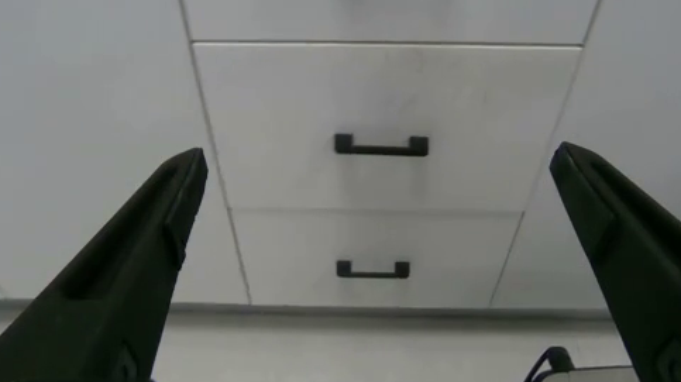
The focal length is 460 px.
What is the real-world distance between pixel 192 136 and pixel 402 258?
303 millimetres

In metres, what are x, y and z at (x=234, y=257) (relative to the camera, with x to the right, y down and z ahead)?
(-0.140, 0.089, 0.624)

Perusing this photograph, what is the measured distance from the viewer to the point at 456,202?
0.54 meters

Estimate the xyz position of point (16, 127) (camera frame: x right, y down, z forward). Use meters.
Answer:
(-0.348, -0.068, 0.504)

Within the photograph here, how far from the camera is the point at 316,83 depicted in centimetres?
45.1

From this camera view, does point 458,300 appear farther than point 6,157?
Yes

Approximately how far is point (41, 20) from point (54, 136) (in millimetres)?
133

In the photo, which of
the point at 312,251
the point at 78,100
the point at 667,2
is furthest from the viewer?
the point at 312,251

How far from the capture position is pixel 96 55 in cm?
44.4

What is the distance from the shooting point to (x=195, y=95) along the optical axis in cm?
46.6

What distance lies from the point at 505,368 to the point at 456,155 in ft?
1.32

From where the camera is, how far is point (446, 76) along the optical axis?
0.44m

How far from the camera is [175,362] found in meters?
0.72

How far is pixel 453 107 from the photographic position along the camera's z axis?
462mm

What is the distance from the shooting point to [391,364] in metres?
0.71

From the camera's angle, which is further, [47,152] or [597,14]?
[47,152]

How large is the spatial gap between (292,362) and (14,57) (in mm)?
533

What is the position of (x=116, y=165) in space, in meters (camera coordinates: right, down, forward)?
(-0.254, -0.029, 0.531)

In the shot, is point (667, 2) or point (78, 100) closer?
point (667, 2)

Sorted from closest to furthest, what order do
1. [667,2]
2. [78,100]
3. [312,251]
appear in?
[667,2] < [78,100] < [312,251]

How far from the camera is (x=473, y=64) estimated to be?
1.414ft

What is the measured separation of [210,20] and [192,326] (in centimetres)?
51.8

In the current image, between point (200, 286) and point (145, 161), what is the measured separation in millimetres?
224
